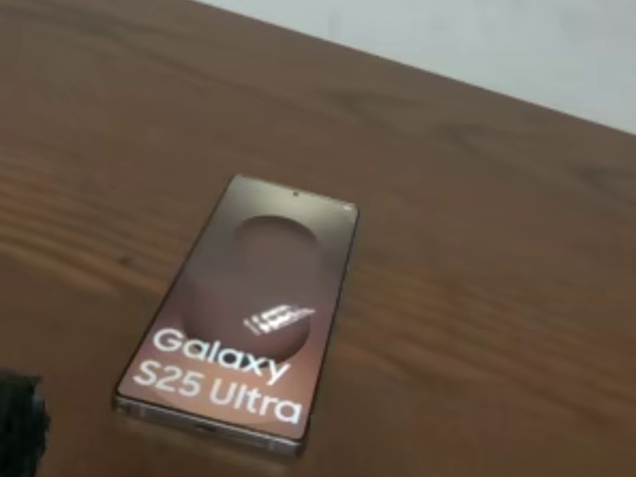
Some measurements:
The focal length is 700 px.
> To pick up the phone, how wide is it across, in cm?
7.5
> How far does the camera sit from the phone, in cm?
28.4
